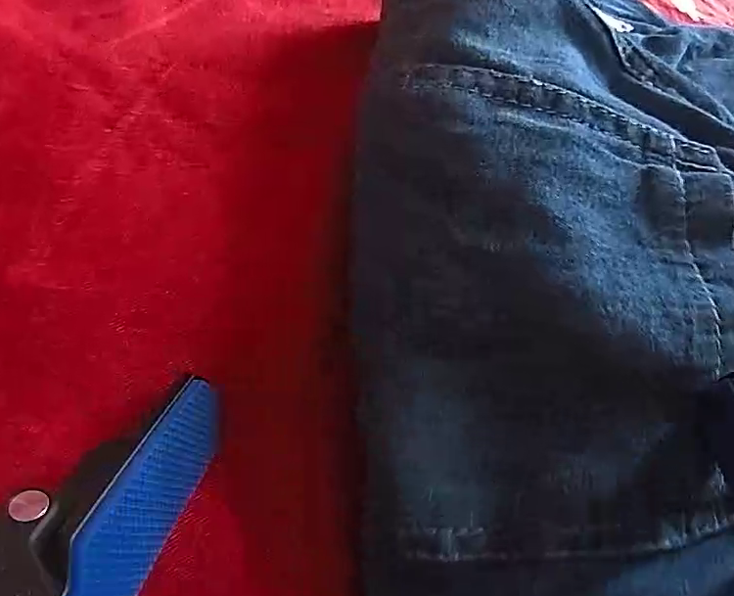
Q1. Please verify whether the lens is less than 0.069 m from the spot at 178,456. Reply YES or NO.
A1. NO

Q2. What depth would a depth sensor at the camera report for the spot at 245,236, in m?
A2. 0.130 m

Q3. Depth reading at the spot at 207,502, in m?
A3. 0.111 m

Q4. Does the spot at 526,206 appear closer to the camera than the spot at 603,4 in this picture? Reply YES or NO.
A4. YES

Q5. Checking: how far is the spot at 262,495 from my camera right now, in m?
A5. 0.114 m

